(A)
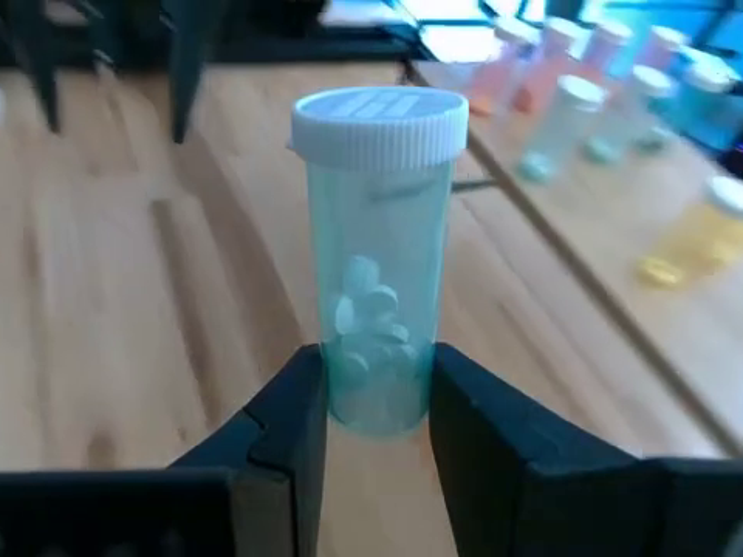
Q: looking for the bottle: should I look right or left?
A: right
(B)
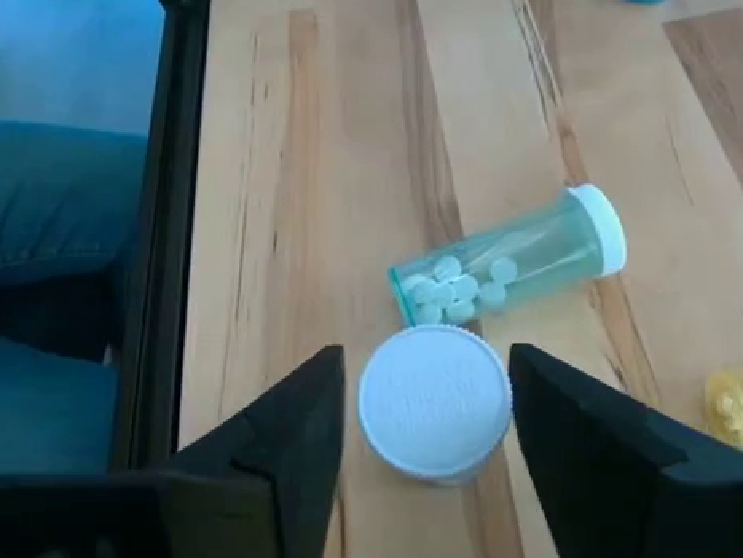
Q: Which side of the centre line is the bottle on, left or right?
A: right
